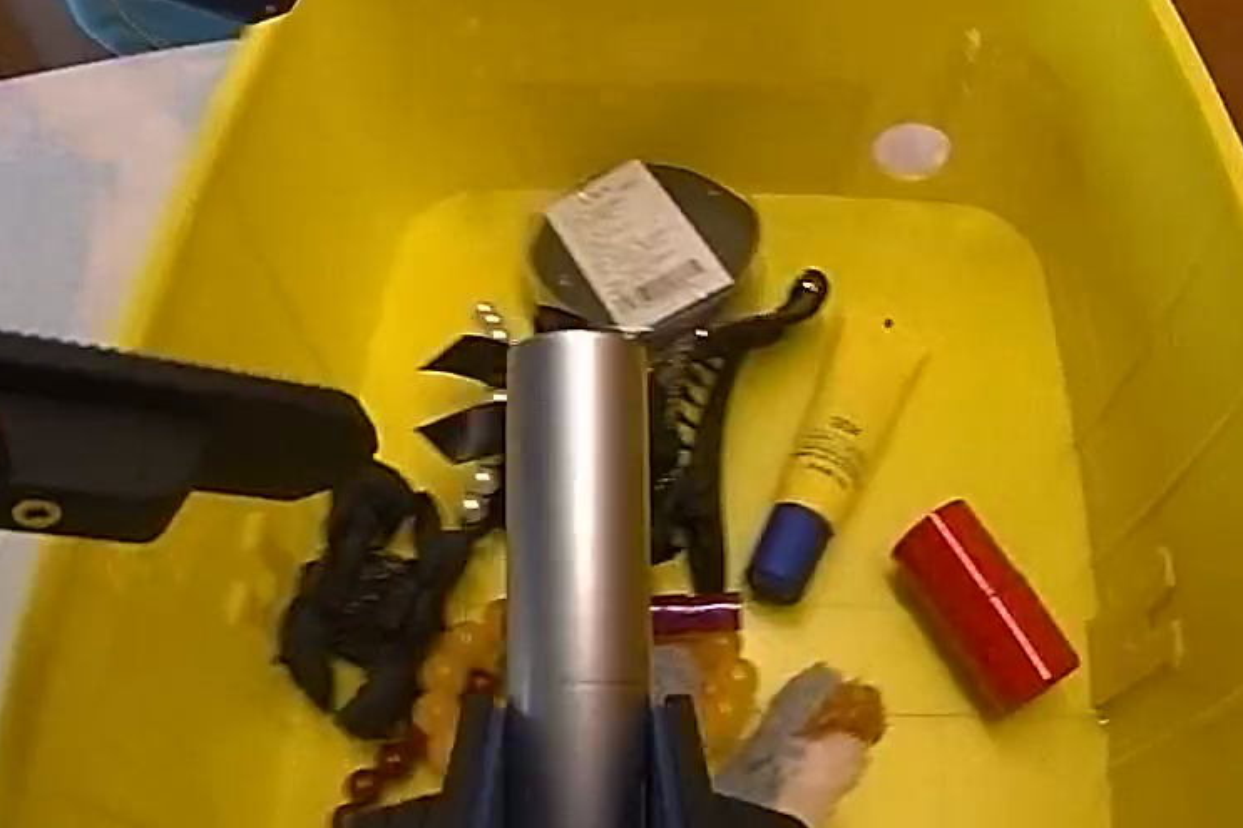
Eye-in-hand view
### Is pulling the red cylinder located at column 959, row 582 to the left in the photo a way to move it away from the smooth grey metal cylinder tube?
no

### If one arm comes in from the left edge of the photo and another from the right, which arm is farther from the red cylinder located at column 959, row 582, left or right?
left

